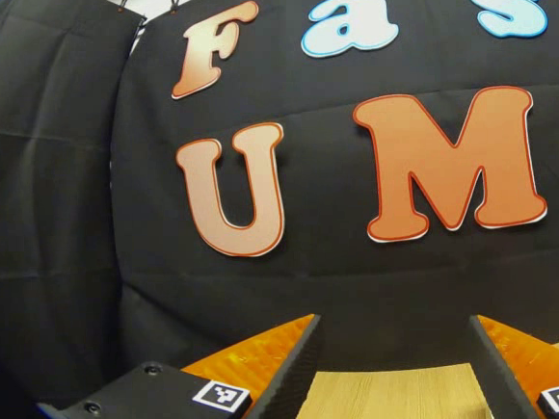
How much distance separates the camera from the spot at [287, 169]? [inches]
approximately 26.3 in
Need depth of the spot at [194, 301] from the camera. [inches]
approximately 32.3 in
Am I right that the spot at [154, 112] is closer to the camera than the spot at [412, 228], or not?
nope
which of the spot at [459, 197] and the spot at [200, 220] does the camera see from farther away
the spot at [200, 220]
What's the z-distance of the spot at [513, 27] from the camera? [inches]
approximately 17.1 in
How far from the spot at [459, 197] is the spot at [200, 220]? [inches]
approximately 24.1 in
